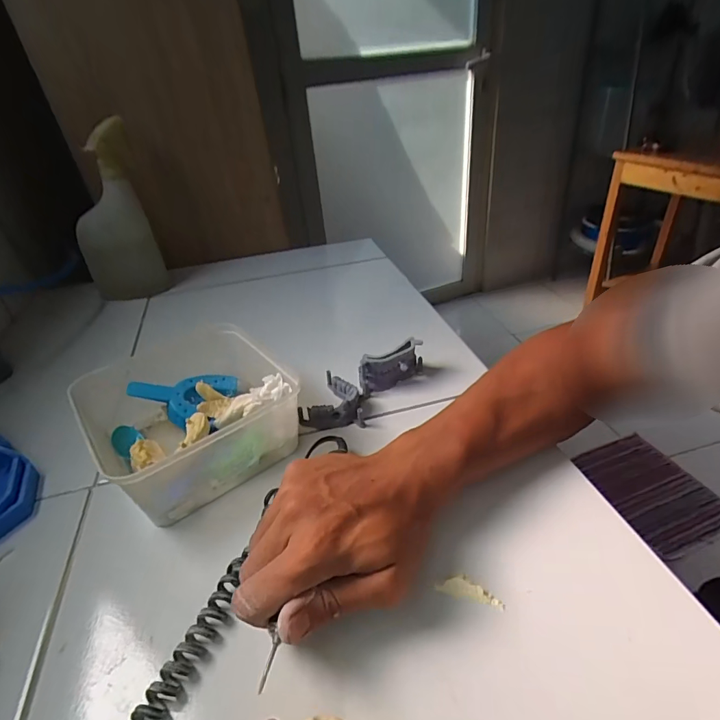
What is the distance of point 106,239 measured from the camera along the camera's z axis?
66.3cm

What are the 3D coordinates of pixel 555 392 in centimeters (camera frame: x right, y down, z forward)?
(16.2, 2.8, 36.2)

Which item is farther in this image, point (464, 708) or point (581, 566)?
point (581, 566)

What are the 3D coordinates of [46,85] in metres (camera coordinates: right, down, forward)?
(-0.408, -0.357, 0.601)

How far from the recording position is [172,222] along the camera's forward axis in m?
0.788

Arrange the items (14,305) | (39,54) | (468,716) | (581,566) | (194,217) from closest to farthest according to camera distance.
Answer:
(468,716)
(581,566)
(39,54)
(14,305)
(194,217)

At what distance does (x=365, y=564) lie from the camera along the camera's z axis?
0.252 metres

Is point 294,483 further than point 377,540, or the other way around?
point 294,483

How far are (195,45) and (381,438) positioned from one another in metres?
0.572

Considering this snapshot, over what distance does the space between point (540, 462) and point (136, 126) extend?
72.2cm

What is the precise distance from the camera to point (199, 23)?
58.3 centimetres

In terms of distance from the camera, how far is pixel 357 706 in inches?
9.43

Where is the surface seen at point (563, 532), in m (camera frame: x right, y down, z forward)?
(0.149, 0.127, 0.316)

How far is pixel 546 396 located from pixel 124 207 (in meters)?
0.615

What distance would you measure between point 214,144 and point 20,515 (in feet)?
1.908

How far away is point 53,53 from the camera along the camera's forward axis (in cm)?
58.1

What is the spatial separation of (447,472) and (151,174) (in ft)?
2.244

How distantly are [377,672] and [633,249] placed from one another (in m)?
2.160

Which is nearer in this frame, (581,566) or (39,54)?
(581,566)

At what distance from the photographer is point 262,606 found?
0.240 metres

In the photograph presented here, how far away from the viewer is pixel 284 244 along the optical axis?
2.856 ft

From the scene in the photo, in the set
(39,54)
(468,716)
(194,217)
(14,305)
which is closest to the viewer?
(468,716)

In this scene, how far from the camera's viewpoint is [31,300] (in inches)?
26.66
